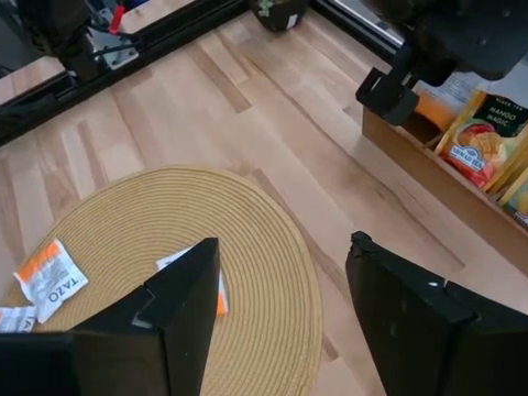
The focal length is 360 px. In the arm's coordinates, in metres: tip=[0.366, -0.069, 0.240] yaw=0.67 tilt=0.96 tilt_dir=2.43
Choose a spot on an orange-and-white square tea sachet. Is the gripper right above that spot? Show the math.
Orange-and-white square tea sachet: at (51, 278)
Going straight down, the gripper lands at: (341, 365)
Offset right in the image ≈ -0.312 m
Offset up in the image ≈ 0.097 m
Image right, in the arm's axes = (cos(yaw), sin(yaw)) = (cos(0.67), sin(0.67)) = (0.784, 0.621)
Image up, in the arm's axes = (-sin(yaw), cos(yaw)) = (-0.621, 0.784)
Move = offset right × image right + offset up × image up = -0.312 × (0.784, 0.621) + 0.097 × (-0.621, 0.784) = (-0.305, -0.118) m
Target = tip + move = (0.366, -0.069) + (-0.305, -0.118) = (0.061, -0.187) m
Length of the move = √((-0.305)² + (-0.118)²) = 0.327 m
Lined up (within 0.02 m)? 0.327 ≥ 0.02, so no
